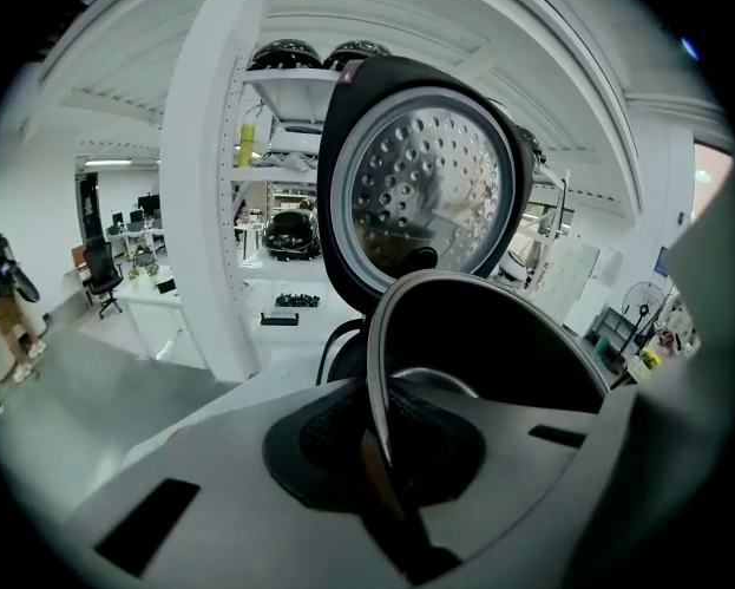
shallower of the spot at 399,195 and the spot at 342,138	spot at 342,138
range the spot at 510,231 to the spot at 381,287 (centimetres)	20.5
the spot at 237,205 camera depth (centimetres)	64.8
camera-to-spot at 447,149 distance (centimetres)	13.9
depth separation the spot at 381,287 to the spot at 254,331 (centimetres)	68.8
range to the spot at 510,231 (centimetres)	20.9
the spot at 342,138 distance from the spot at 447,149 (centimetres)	10.5
